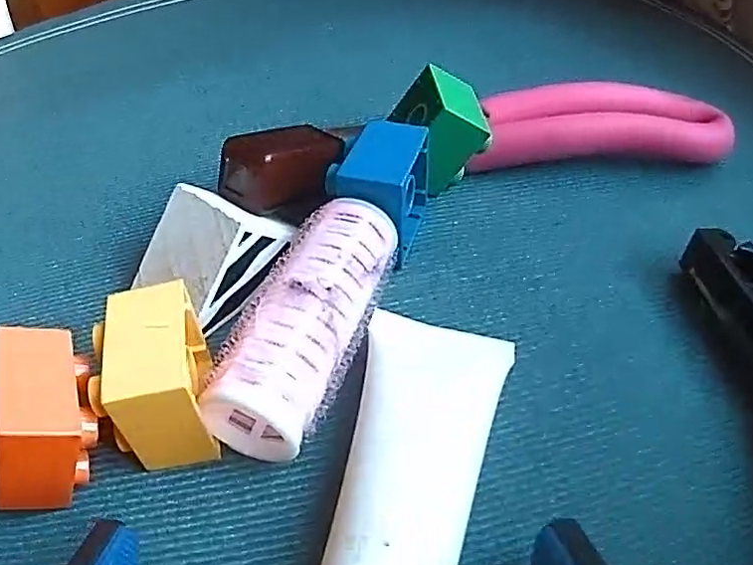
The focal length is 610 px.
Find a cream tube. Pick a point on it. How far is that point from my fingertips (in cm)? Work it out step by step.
Where the fingertips would meet: at (333, 525), depth ≈ 13.1 cm
Cream tube: at (432, 389), depth ≈ 12.8 cm
Forward = object depth − fingertip depth = 12.8 − 13.1 = -0.3 cm
Right of the fingertips ≈ 2.1 cm
Down from the fingertips ≈ -3.0 cm
Straight-line distance = √(forward² + right² + down²) = √((-0.3)² + 2.1² + (-3.0)²) = 3.7 cm
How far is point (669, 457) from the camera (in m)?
0.133
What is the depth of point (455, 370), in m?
0.131
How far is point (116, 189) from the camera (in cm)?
21.6
